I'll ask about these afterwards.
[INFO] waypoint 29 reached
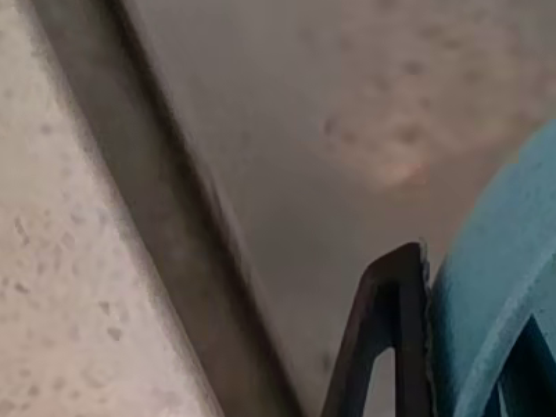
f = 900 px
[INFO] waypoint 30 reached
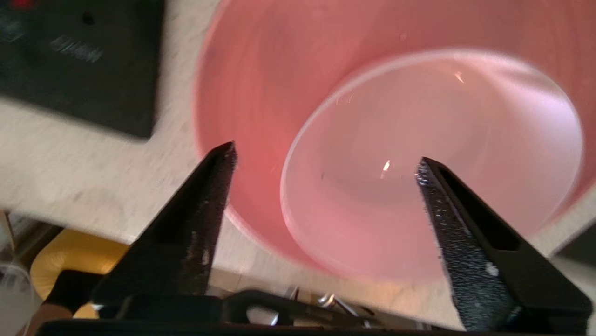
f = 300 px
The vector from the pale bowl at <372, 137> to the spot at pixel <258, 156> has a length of 7.0 cm.
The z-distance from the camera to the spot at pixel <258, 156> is 18.6 cm.
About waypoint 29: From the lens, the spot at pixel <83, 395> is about 25.9 cm away.
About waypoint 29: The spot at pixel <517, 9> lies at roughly 49.1 cm from the camera.
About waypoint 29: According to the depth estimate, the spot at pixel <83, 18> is 43.7 cm from the camera.
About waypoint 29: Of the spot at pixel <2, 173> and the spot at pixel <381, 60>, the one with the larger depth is the spot at pixel <381, 60>.
